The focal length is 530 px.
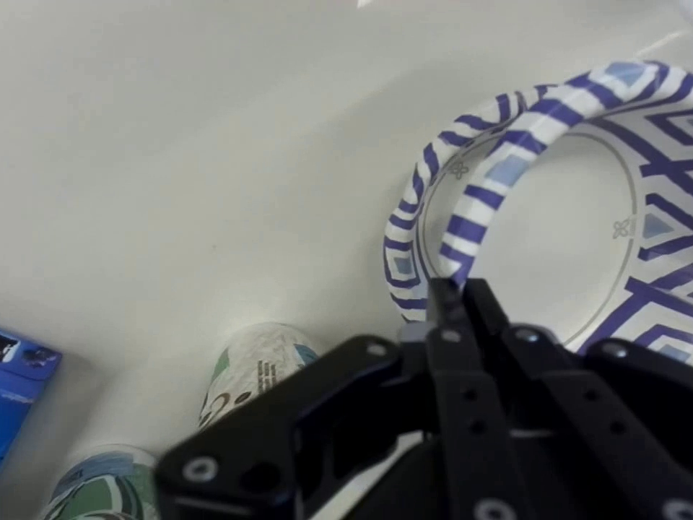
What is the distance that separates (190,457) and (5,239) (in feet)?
0.739

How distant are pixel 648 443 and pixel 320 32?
0.213 m

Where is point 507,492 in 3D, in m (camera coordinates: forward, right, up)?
(0.071, 0.022, -0.032)

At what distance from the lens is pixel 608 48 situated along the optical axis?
26.2cm

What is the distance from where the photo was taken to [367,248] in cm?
29.2

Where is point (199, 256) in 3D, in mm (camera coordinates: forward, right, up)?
(279, -77, 2)

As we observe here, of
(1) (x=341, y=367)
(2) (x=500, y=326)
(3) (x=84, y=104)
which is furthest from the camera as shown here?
(3) (x=84, y=104)

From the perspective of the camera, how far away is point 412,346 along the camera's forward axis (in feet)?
0.428

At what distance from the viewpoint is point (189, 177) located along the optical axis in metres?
0.259

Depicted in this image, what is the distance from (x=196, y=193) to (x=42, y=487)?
0.724 feet

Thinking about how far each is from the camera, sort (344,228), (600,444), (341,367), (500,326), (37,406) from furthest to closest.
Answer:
(37,406) > (344,228) > (500,326) > (341,367) > (600,444)

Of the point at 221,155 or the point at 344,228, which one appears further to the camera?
the point at 344,228

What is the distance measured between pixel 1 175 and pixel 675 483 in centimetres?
27.8

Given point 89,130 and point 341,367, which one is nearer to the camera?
point 341,367

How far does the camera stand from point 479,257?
302mm

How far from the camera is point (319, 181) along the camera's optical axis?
10.65 inches

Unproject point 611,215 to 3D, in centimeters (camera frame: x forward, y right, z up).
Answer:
(29.2, 14.8, 2.5)

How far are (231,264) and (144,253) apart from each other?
43 millimetres

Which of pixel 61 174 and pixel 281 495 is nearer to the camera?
pixel 281 495

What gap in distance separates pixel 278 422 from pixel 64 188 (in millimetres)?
208

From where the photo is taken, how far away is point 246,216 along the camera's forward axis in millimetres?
273

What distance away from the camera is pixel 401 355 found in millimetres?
126

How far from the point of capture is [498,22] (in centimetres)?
24.9
